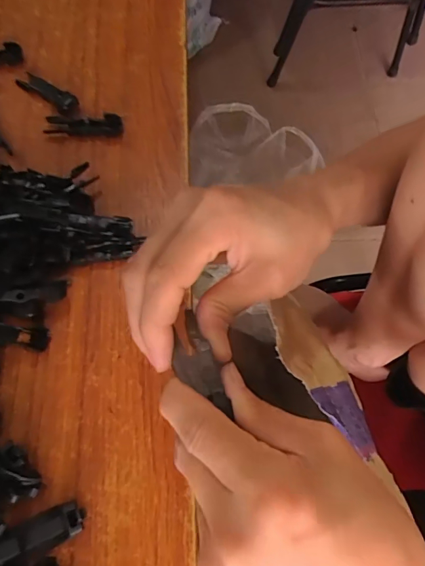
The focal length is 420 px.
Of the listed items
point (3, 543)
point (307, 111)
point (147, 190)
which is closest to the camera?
point (3, 543)

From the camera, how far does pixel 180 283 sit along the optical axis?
0.177 metres

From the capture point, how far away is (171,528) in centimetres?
22.2

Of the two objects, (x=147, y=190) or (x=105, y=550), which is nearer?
(x=105, y=550)

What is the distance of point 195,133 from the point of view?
0.766m

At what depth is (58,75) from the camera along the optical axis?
0.336 m

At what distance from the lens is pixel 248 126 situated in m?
0.802

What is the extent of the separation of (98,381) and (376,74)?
1.254 m

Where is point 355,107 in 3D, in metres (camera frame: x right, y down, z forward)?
(0.391, -0.480, 1.146)

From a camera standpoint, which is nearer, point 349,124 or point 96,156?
point 96,156

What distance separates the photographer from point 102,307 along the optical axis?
267 mm

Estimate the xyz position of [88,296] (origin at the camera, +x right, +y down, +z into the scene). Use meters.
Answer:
(-0.079, 0.009, 0.269)

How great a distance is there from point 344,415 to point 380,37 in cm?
132.9

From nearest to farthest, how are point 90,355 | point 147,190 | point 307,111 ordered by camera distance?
point 90,355
point 147,190
point 307,111

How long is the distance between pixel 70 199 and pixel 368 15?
128.5 centimetres

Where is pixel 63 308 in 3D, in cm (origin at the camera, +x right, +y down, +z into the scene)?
(-9.4, 1.6, 26.6)

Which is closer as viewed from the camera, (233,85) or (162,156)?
(162,156)

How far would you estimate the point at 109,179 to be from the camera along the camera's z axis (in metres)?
0.300

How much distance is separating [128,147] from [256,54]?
1057 millimetres

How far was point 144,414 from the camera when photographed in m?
0.244

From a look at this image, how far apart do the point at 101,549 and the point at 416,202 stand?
0.246m

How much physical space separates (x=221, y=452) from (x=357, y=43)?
1.388m

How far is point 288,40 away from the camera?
1.043 meters
